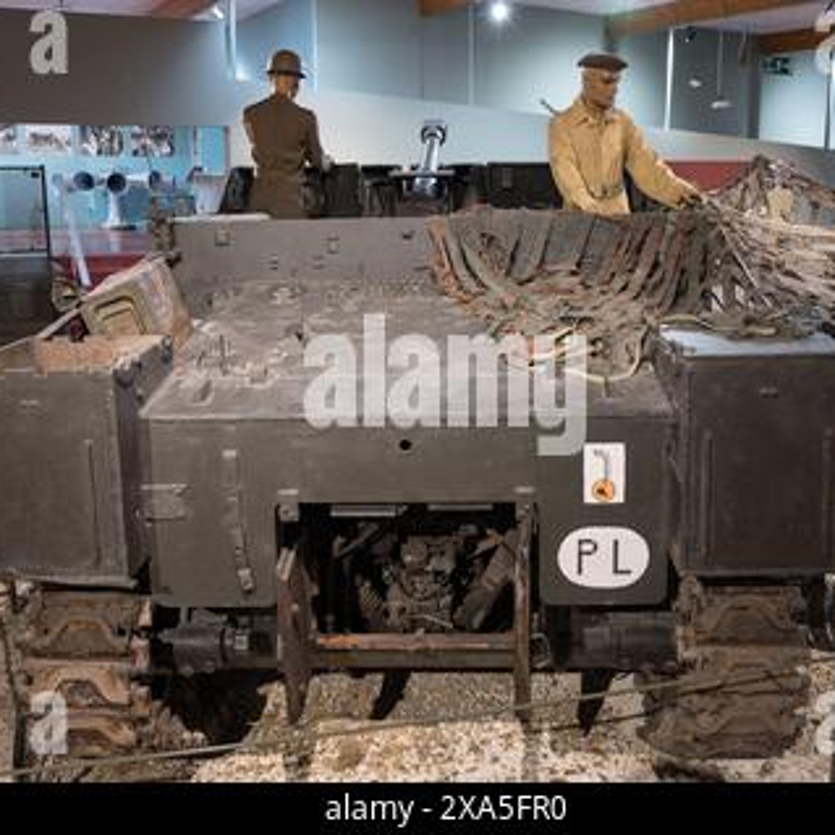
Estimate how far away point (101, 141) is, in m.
10.430
